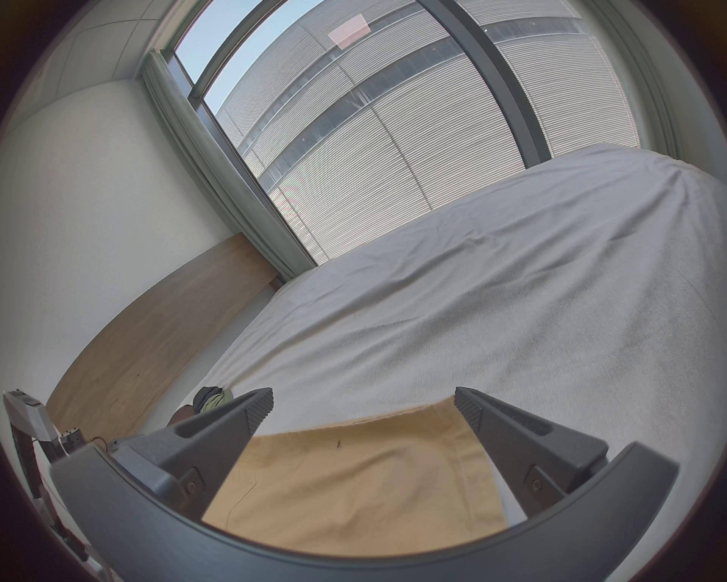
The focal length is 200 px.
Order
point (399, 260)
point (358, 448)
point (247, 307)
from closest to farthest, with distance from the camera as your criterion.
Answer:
point (358, 448), point (399, 260), point (247, 307)

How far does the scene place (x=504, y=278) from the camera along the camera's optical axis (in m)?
0.245

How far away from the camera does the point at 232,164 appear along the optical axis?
949 mm

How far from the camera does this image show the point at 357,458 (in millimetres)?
151

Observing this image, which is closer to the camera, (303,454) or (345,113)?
(303,454)

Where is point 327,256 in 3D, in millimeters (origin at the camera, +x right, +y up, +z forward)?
(-226, 220, 1231)

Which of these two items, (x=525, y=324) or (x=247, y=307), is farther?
(x=247, y=307)

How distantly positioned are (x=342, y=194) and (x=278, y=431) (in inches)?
41.61

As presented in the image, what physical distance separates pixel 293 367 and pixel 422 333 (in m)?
0.272

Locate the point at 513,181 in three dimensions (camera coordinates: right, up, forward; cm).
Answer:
(54.1, 39.3, 53.9)

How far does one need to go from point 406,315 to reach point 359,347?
0.307 feet

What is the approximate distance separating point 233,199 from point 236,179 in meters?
0.121

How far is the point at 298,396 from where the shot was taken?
0.299m

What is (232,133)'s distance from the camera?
94.2cm

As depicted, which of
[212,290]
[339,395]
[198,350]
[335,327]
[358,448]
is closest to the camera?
[358,448]

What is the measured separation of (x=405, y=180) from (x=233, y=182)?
0.977m

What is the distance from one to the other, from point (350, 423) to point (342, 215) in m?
1.058

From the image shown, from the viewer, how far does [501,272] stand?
0.257 meters

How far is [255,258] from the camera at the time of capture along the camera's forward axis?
1.192 metres

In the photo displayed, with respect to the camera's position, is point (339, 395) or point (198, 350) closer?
point (339, 395)

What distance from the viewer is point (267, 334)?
658 mm

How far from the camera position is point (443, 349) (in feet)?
0.729

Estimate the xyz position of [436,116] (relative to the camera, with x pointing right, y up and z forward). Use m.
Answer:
(0.336, 0.798, 0.683)
